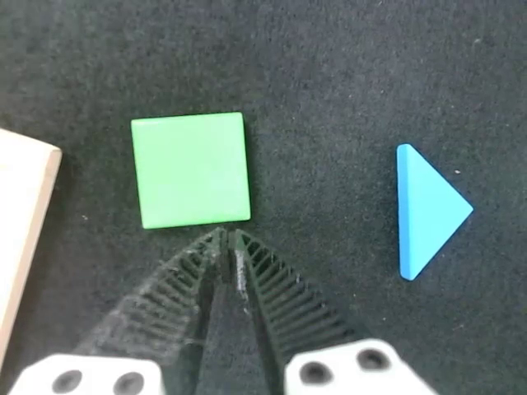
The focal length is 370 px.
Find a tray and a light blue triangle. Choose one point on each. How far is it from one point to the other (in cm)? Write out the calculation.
Tray: pixel (20, 223), depth ≈ 12.5 cm
Light blue triangle: pixel (428, 210), depth ≈ 13.1 cm
Difference in the image plane ≈ 13.8 cm
Depth difference = 13.1 - 12.5 = 0.6 cm
Straight-line distance = √(difference in the image plane² + depth difference²) = √(13.8² + 0.6²) = 13.8 cm
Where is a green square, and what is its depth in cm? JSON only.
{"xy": [191, 169], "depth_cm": 12.3}
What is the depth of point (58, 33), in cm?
12.3
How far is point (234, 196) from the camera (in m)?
0.125
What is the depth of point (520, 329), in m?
0.147
